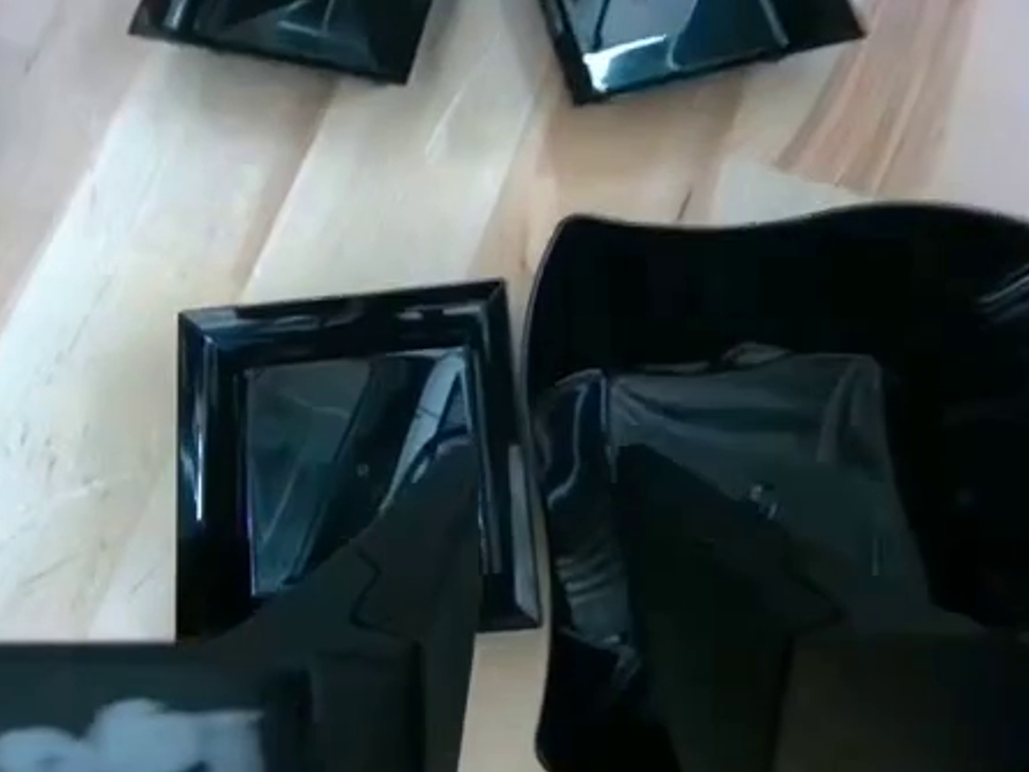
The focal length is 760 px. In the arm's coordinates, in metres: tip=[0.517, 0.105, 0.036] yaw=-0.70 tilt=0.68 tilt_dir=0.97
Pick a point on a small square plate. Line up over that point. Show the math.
Small square plate: at (348, 442)
Spot straight below the gripper: (562, 507)
Error right in the image ≈ -0.040 m
Error up in the image ≈ 0.013 m
Image right, in the arm's axes = (cos(yaw), sin(yaw)) = (cos(-0.70), sin(-0.70)) = (0.765, -0.644)
Image up, in the arm's axes = (-sin(yaw), cos(yaw)) = (0.644, 0.765)
Move = error right * image right + error up * image up = -0.040 * (0.765, -0.644) + 0.013 * (0.644, 0.765) = (-0.022, 0.036) m
Target = tip + move = (0.517, 0.105) + (-0.022, 0.036) = (0.495, 0.141) m
Distance to move = sqrt((-0.022)^2 + 0.036^2) = 0.042 m
Lined up already (within 0.02 m)? 0.042 >= 0.02, so no
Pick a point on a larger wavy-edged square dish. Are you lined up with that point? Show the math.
Larger wavy-edged square dish: at (845, 410)
Spot straight below the gripper: (562, 507)
Error right in the image ≈ 0.053 m
Error up in the image ≈ 0.017 m
Image right, in the arm's axes = (cos(yaw), sin(yaw)) = (cos(-0.70), sin(-0.70)) = (0.765, -0.644)
Image up, in the arm's axes = (-sin(yaw), cos(yaw)) = (0.644, 0.765)
Move = error right * image right + error up * image up = 0.053 * (0.765, -0.644) + 0.017 * (0.644, 0.765) = (0.051, -0.021) m
Target = tip + move = (0.517, 0.105) + (0.051, -0.021) = (0.568, 0.084) m
Distance to move = sqrt(0.051^2 + (-0.021)^2) = 0.055 m
Lined up (within 0.02 m)? 0.055 >= 0.02, so no
